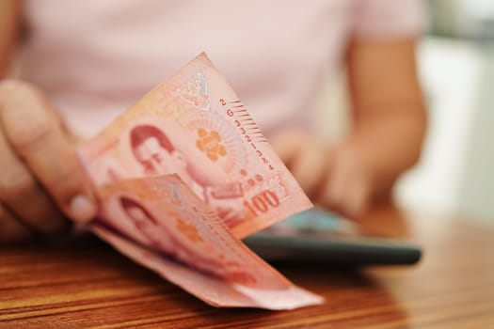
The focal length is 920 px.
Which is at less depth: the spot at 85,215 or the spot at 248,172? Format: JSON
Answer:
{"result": "spot at 248,172"}
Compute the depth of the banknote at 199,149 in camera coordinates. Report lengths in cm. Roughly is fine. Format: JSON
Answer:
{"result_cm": 35}
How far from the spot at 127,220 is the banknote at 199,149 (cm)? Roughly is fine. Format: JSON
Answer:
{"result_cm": 6}
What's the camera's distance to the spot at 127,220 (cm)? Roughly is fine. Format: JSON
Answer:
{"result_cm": 39}
